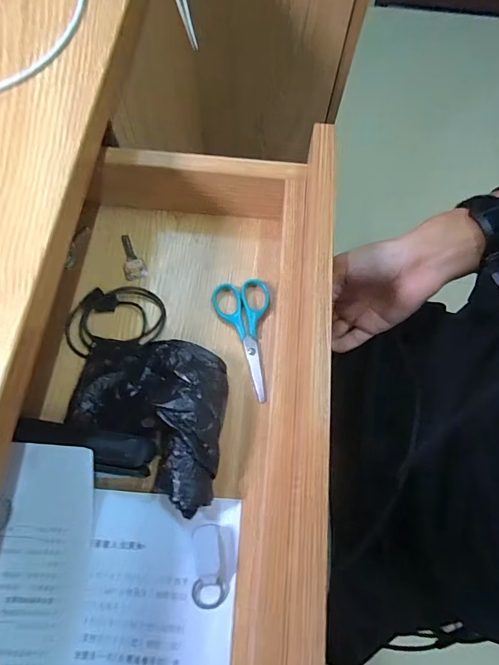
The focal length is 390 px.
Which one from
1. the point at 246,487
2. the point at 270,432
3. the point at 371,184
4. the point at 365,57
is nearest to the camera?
the point at 270,432

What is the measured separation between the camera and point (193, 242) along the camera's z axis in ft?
1.278

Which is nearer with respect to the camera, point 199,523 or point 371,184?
point 199,523

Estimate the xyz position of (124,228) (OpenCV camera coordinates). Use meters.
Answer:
(-0.125, -0.104, 0.392)

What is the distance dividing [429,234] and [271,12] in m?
0.499

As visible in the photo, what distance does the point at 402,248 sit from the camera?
321 millimetres

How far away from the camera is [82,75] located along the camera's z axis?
0.299m

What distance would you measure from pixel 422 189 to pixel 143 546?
7.675 ft

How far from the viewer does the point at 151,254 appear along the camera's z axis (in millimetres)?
382

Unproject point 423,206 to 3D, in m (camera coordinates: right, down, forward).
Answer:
(0.983, -0.711, 2.214)

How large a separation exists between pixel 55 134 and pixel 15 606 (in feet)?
1.101

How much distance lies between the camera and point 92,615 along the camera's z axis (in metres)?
0.276

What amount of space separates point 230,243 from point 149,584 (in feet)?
0.977

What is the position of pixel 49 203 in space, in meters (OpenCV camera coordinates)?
(-0.132, -0.085, 0.258)

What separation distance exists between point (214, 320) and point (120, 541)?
190mm

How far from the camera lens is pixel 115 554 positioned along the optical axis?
11.38 inches

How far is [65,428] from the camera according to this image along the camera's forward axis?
30.3 cm

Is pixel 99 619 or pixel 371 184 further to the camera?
pixel 371 184

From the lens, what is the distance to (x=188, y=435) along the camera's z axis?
0.288 metres

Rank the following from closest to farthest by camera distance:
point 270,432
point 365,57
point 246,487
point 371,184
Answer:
point 270,432 < point 246,487 < point 365,57 < point 371,184

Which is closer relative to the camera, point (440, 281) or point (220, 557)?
point (220, 557)

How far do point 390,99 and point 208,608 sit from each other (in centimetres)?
209.4

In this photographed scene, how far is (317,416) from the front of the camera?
24.3 centimetres
